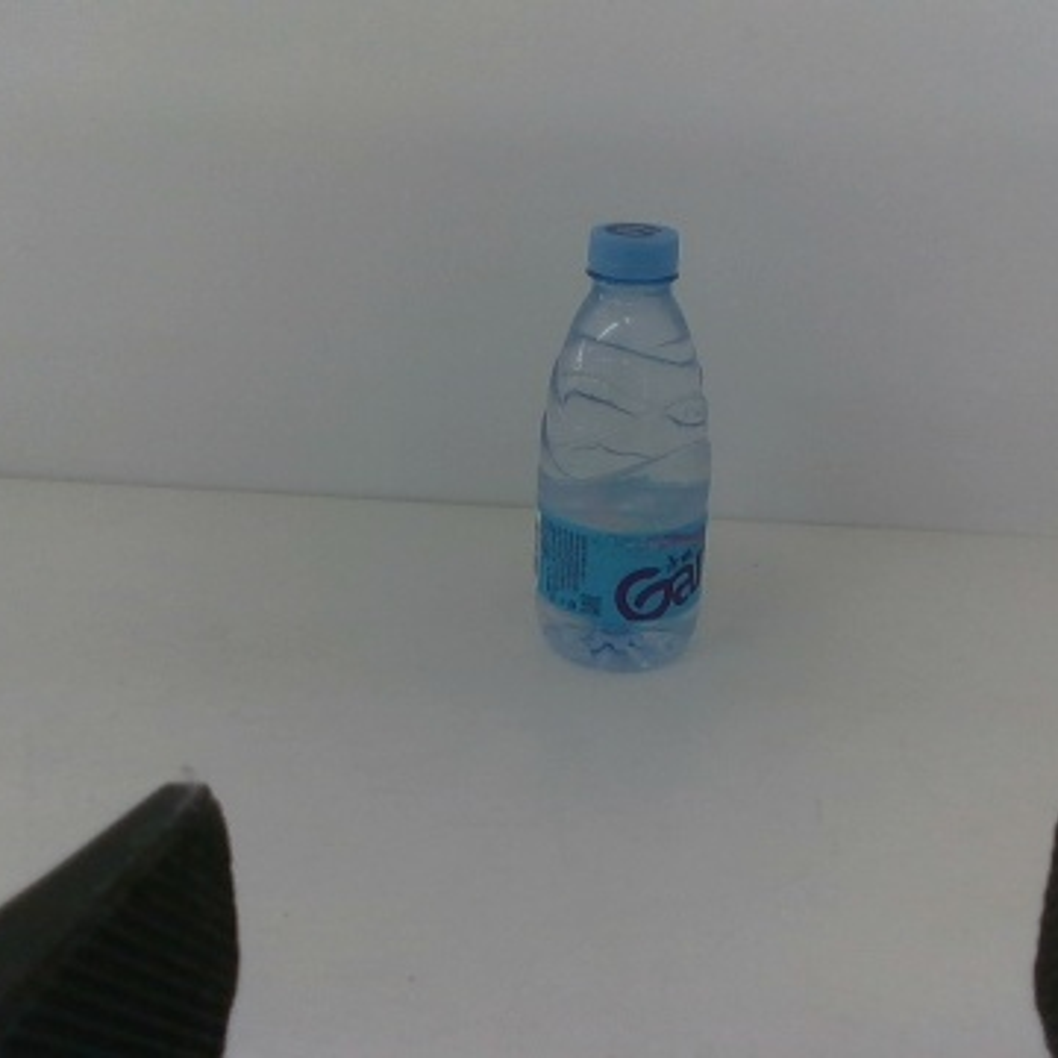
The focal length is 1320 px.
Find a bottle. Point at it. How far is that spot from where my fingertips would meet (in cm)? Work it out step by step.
Where the fingertips would meet: at (632, 894), depth ≈ 11.9 cm
Bottle: at (624, 454), depth ≈ 48.2 cm
Ahead = object depth - fingertip depth = 48.2 - 11.9 = 36.3 cm
Right of the fingertips ≈ 2.0 cm
Down from the fingertips ≈ -6.2 cm
Total distance = √(ahead² + right² + down²) = √(36.3² + 2.0² + (-6.2)²) = 36.9 cm
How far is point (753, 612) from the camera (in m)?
0.566
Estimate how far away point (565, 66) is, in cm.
56.4
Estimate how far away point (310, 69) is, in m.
0.570
